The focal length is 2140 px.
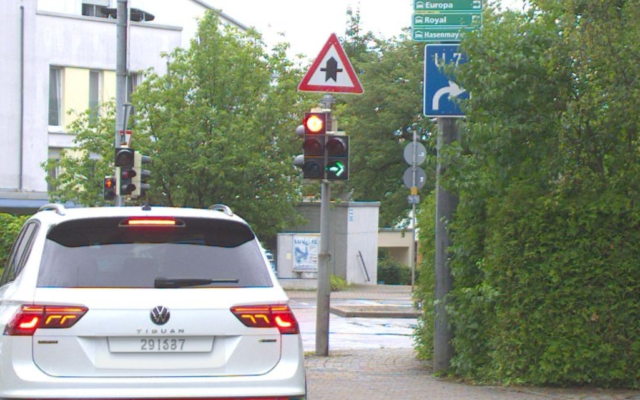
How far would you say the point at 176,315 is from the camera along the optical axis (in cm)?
1146

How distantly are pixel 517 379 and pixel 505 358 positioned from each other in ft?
2.24

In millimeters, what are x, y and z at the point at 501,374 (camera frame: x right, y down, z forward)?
(1789, 1700, 21053)

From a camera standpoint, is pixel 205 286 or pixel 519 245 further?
pixel 519 245

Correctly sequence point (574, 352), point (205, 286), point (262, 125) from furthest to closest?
point (262, 125), point (574, 352), point (205, 286)

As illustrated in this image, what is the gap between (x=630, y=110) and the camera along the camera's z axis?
19.5 meters

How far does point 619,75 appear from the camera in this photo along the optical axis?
787 inches

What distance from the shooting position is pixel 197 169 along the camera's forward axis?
53.8 m

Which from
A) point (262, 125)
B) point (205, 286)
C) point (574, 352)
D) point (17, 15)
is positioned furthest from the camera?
point (17, 15)

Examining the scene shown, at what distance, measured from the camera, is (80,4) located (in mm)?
77057

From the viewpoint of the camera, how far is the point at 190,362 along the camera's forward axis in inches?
454

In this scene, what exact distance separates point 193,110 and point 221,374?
41381 mm

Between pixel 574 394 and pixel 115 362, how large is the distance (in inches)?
356

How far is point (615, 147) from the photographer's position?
20.4 m

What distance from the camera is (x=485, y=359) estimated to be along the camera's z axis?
2139 cm

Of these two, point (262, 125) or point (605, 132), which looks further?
point (262, 125)

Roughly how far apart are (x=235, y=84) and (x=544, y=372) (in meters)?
35.4

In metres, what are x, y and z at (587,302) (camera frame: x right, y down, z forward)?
(2.48, 0.94, 19.86)

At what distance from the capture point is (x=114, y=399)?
11.3 m

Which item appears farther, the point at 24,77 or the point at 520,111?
the point at 24,77

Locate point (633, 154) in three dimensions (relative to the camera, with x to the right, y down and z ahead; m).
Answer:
(3.02, -0.44, 20.67)

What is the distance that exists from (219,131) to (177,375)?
4175cm

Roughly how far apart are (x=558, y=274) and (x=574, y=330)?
1.76ft
